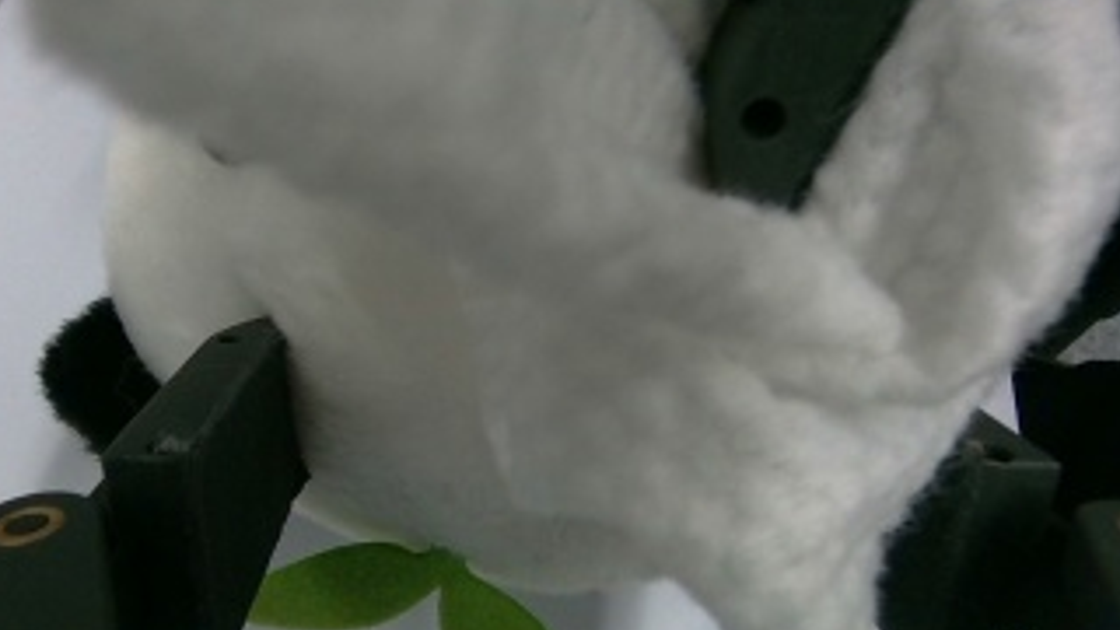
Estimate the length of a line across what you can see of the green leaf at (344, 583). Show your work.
Actual size ≈ 1.1 cm
Edges: (344, 547), (344, 628)
Apparent size = 628 - 547 = 81 px
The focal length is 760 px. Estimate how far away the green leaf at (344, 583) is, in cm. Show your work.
Depth = focal length · actual size / apparent size = 760 · 1.1 / 81 = 10.3 cm
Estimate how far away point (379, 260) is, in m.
0.080
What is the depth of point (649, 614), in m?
0.159
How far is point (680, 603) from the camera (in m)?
0.161
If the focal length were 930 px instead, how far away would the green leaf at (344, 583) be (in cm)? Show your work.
Depth = focal length · actual size / apparent size = 930 · 1.1 / 81 = 12.6 cm
